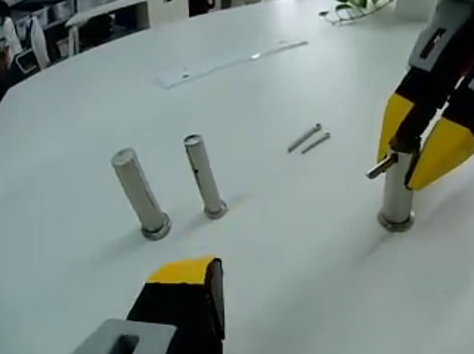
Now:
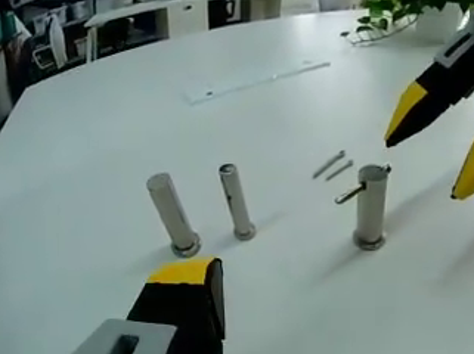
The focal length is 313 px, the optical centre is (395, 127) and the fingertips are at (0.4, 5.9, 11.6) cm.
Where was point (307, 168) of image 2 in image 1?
[283, 142]
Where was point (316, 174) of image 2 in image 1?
[292, 148]
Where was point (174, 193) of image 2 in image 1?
[140, 172]
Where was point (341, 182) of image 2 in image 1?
[318, 155]
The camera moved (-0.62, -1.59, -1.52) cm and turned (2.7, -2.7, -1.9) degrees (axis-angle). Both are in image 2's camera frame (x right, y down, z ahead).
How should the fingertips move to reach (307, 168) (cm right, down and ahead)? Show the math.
Same point in image 1: (283, 142)
Lens distortion: small
With the camera's turn undone = (283, 142) rotated by (-2.7, 2.7, 1.9) degrees = (298, 153)
Disparity in y = 153 - 168 = -15 px
Pixels from centre = 153 - 127 = 26 px
Depth = (focal length * move down - pixels from centre * move ahead) / disparity = (313 * (-1.59) - 26 * (-1.52)) / (-15) = (-497.67 - (-39.52)) / (-15) = -458.15 / (-15) = 30.5 cm
Right of the camera ≈ -8.8 cm
Down from the camera ≈ 4.2 cm
Offset = (right, down, depth) - fingertips = (-8.8, 4.2, 30.5) - (0.4, 5.9, 11.6) = (-9.2, -1.7, 18.9) cm
If I closed now, would that point be between the fingertips? no
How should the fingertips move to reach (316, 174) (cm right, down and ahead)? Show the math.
Same point in image 1: (292, 148)
Lens distortion: small
With the camera's turn undone = (292, 148) rotated by (-2.7, 2.7, 1.9) degrees = (307, 159)
Disparity in y = 159 - 174 = -15 px
Pixels from centre = 159 - 127 = 32 px
Depth = (focal length * move down - pixels from centre * move ahead) / disparity = (313 * (-1.59) - 32 * (-1.52)) / (-15) = (-497.67 - (-48.64)) / (-15) = -449.03 / (-15) = 29.9 cm
Right of the camera ≈ -7.7 cm
Down from the camera ≈ 4.7 cm
Offset = (right, down, depth) - fingertips = (-7.7, 4.7, 29.9) - (0.4, 5.9, 11.6) = (-8.1, -1.2, 18.3) cm
If I closed now, would that point be between the fingertips? no
